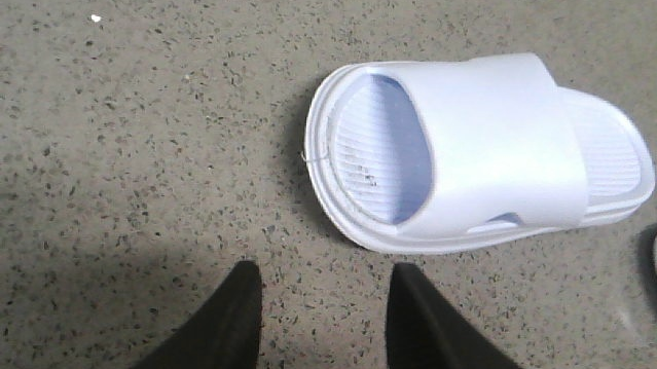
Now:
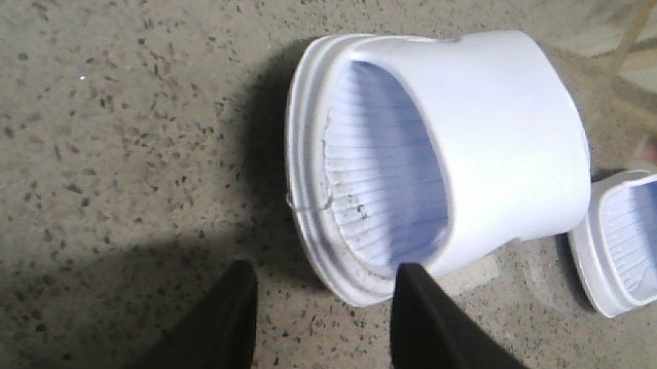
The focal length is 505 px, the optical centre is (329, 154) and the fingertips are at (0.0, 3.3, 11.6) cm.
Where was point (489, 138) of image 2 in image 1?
[479, 131]
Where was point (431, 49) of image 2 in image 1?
[439, 67]
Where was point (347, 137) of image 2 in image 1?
[361, 127]
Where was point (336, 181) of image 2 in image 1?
[347, 152]
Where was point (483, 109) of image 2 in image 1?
[476, 109]
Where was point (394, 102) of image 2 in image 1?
[401, 103]
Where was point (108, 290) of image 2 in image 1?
[186, 202]
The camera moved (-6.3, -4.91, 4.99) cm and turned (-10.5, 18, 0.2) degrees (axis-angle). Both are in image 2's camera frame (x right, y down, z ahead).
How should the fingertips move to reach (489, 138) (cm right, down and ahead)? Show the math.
Match in image 1: (479, 131)
Lens distortion: small
Without the rotation = (479, 131) rotated by (10.5, -18, -0.2) degrees = (317, 38)
Parallax in x = 317 - 489 = -172 px
Pixels from centre = 317 - 329 = -12 px
Depth = (focal length · move right - pixels from centre · move ahead) / parallax = (505 · (-6.3) - (-12) · 4.99) / (-172) = (-3181.5 - (-59.88)) / (-172) = -3121.62 / (-172) = 18.1 cm
Right of the camera = (x - centre x) · depth / focal length = (489 - 329) · 18.1 / 505 = 5.7 cm
Down from the camera = (y - centre y) · depth / focal length = (138 - 154) · 18.1 / 505 = -0.6 cm
From the fingertips = (right, down, depth) - fingertips = (5.7, -0.6, 18.1) - (0.0, 3.3, 11.6) = (5.7, -3.9, 6.5) cm
Between the fingers? no
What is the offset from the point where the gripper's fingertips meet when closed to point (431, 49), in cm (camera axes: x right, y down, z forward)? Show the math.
Match in image 1: (439, 67)
Lens distortion: small
Without the rotation = (439, 67) rotated by (10.5, -18, -0.2) degrees = (279, -31)
Parallax in x = 279 - 431 = -152 px
Pixels from centre = 279 - 329 = -50 px
Depth = (focal length · move right - pixels from centre · move ahead) / parallax = (505 · (-6.3) - (-50) · 4.99) / (-152) = (-3181.5 - (-249.5)) / (-152) = -2932 / (-152) = 19.3 cm
Right of the camera = (x - centre x) · depth / focal length = (431 - 329) · 19.3 / 505 = 3.9 cm
Down from the camera = (y - centre y) · depth / focal length = (49 - 154) · 19.3 / 505 = -4.0 cm
From the fingertips = (right, down, depth) - fingertips = (3.9, -4.0, 19.3) - (0.0, 3.3, 11.6) = (3.9, -7.3, 7.7) cm
Between the fingers? no
